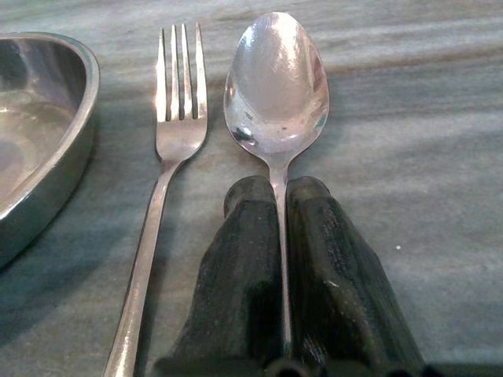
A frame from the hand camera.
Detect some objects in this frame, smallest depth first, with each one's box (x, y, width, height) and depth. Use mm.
silver metal fork: [103, 24, 104, 353], 133 mm
stainless steel bowl: [0, 33, 100, 233], 152 mm

